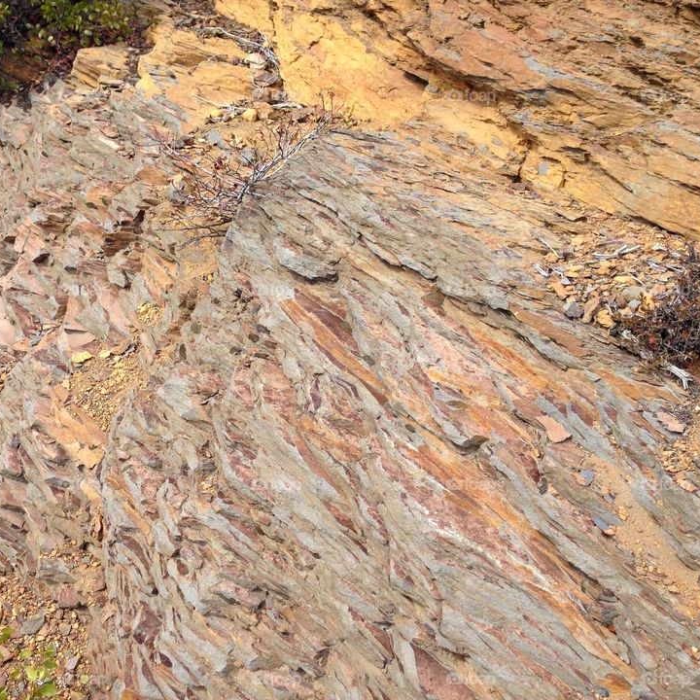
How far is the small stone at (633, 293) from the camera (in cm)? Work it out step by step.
Endpoints: (620, 293), (645, 293)
Actual span ≈ 18.7 cm
Span in the image = 645 - 620 = 25 px
Focal length ≈ 660 px
Distance from the camera = focal length · actual span / span in the image = 660 · 18.7 / 25 = 493.7 cm
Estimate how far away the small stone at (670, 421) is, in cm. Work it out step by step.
Endpoints: (657, 411), (683, 433)
Actual span ≈ 22.8 cm
Span in the image = √((683 - 657)² + (433 - 411)²) = 34 px
Distance from the camera = focal length · actual span / span in the image = 660 · 22.8 / 34 = 442.6 cm
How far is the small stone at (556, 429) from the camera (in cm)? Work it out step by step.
Endpoints: (541, 415), (563, 441)
Actual span ≈ 24.4 cm
Span in the image = √((563 - 541)² + (441 - 415)²) = 34 px
Distance from the camera = focal length · actual span / span in the image = 660 · 24.4 / 34 = 473.6 cm
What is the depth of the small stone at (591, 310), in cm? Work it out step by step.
Endpoints: (598, 295), (583, 322)
Actual span ≈ 23.0 cm
Span in the image = √((598 - 583)² + (322 - 295)²) = 31 px
Distance from the camera = focal length · actual span / span in the image = 660 · 23.0 / 31 = 489.7 cm
